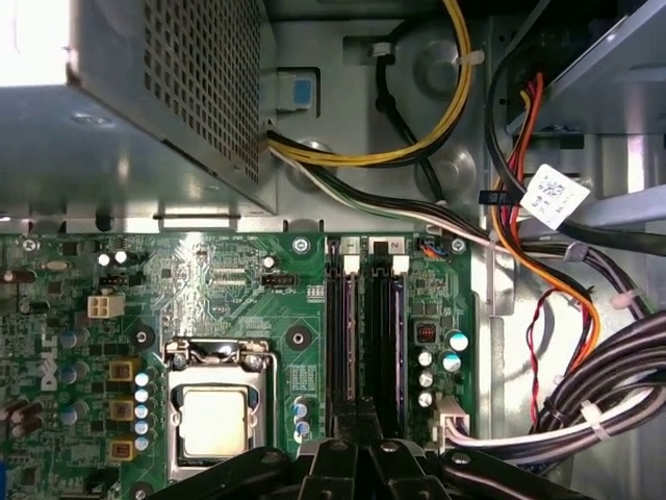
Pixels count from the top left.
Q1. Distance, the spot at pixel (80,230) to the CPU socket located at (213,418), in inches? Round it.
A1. 4 in.

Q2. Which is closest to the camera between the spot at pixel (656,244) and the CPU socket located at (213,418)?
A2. The spot at pixel (656,244).

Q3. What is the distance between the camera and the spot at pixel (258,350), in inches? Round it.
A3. 8 in.

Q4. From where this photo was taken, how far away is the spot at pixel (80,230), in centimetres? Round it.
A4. 20 cm.

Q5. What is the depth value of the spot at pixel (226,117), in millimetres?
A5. 124 mm.

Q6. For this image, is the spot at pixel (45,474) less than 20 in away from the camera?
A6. Yes.

